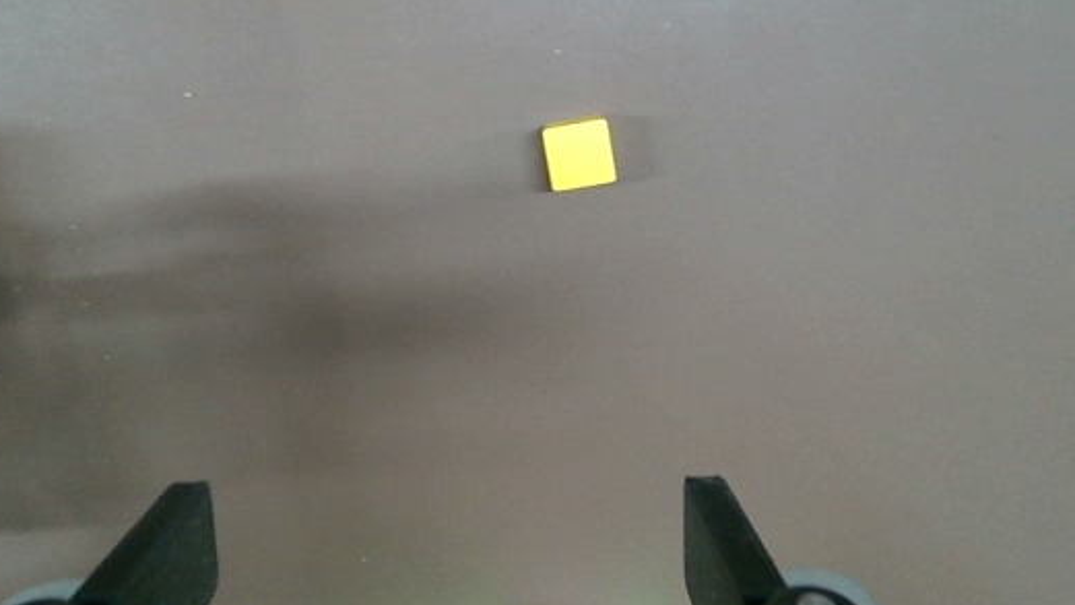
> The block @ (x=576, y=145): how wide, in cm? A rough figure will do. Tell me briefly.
The true width of the block @ (x=576, y=145) is 5cm.
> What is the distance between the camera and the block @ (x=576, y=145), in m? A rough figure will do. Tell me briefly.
The block @ (x=576, y=145) appears at a camera distance of 0.63m.
